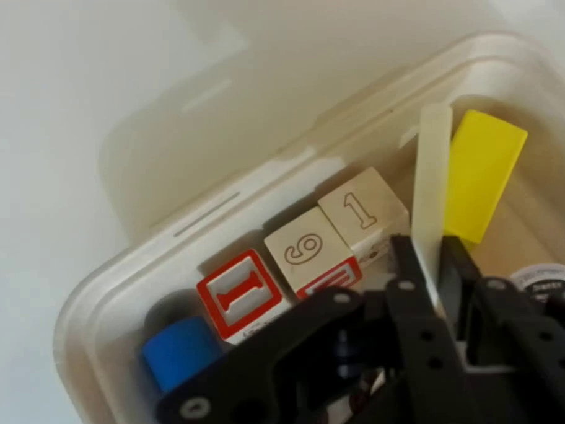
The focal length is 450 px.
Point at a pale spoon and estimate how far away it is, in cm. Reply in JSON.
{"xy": [432, 176], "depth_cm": 16.1}
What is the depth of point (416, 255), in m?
0.152
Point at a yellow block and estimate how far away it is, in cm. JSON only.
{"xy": [485, 174], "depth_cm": 19.1}
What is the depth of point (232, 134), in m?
0.255
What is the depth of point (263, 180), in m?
0.175
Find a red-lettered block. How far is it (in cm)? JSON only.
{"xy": [243, 297], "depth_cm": 18.8}
